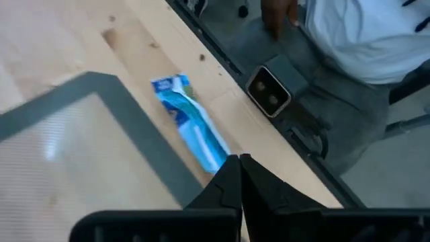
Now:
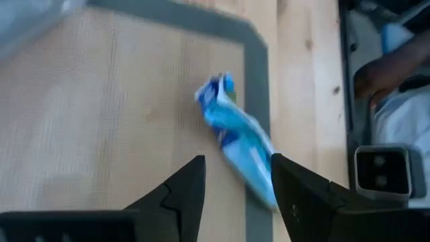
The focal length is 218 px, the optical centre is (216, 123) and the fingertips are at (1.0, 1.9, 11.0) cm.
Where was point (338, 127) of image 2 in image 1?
[226, 82]
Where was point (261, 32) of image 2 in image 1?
[104, 70]
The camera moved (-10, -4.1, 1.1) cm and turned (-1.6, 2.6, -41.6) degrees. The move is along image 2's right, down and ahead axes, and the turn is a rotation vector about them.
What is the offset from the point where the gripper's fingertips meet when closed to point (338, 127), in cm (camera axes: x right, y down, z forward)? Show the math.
Same point in image 1: (226, 82)
Lens distortion: small
With the camera's turn undone = (226, 82) rotated by (1.6, -2.6, 41.6) degrees = (244, 90)
Parallax in x = 244 - 338 = -94 px
Pixels from centre = 244 - 216 = 28 px
Depth = (focal length * move right - pixels from centre * move ahead) / parallax = (218 * (-10) - 28 * 1.1) / (-94) = (-2180 - 30.8) / (-94) = -2210.8 / (-94) = 23.5 cm
Right of the camera ≈ 13.3 cm
Down from the camera ≈ 0.5 cm
Offset = (right, down, depth) - fingertips = (13.3, 0.5, 23.5) - (1.0, 1.9, 11.0) = (12.3, -1.4, 12.5) cm
Between the fingers? no
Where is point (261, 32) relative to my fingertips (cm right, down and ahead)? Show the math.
Same point in image 1: (104, 70)
Lens distortion: small
With the camera's turn undone = (104, 70) rotated by (1.6, -2.6, 41.6) degrees = (159, -4)
Parallax in x = 159 - 261 = -102 px
Pixels from centre = 159 - 216 = -57 px
Depth = (focal length * move right - pixels from centre * move ahead) / parallax = (218 * (-10) - (-57) * 1.1) / (-102) = (-2180 - (-62.7)) / (-102) = -2117.3 / (-102) = 20.8 cm
Right of the camera = (x - centre x) * depth / focal length = (261 - 216) * 20.8 / 218 = 4.3 cm
Down from the camera = (y - centre y) * depth / focal length = (32 - 123) * 20.8 / 218 = -8.7 cm
Offset = (right, down, depth) - fingertips = (4.3, -8.7, 20.8) - (1.0, 1.9, 11.0) = (3.3, -10.6, 9.8) cm
Between the fingers? no
